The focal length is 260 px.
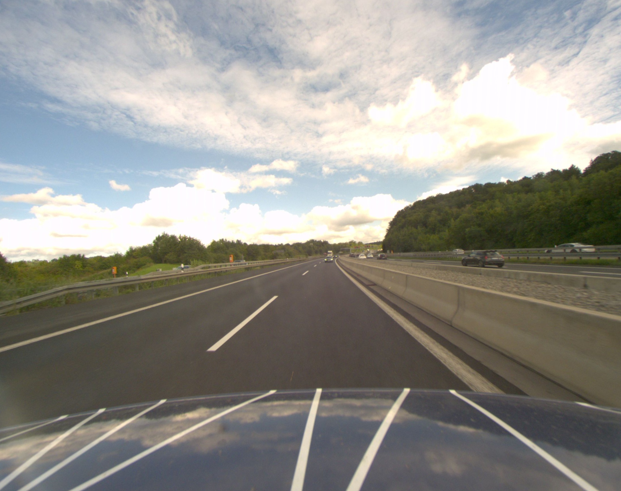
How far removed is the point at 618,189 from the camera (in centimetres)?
4197

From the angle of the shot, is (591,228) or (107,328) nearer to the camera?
(107,328)

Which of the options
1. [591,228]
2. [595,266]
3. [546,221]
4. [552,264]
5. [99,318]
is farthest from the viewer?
[546,221]

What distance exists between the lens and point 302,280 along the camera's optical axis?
17801 mm

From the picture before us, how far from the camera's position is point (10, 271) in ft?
174

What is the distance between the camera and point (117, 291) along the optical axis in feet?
42.3

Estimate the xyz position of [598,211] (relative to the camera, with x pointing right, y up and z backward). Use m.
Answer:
(52.70, 6.11, -46.03)

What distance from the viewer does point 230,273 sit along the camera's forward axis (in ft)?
88.9

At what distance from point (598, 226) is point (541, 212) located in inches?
455

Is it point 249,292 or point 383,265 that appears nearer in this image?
point 249,292

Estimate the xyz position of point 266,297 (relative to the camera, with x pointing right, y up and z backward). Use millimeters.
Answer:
(-1828, -2186, -10871)

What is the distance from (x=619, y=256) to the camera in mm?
16879

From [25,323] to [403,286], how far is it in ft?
37.6

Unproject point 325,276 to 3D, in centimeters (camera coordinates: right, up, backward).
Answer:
(117, -248, -2031)

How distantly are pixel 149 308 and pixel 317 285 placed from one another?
788cm

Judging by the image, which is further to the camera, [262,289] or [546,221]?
[546,221]

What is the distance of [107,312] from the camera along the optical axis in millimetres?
8700

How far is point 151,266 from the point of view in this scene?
6265 cm

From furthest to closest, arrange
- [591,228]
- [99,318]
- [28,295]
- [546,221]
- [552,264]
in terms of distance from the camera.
[546,221] → [591,228] → [552,264] → [28,295] → [99,318]

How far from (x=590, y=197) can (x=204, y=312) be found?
65.9 meters

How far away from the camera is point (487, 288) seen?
6.62 meters

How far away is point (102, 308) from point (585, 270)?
82.6 ft

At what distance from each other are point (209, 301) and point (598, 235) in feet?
210
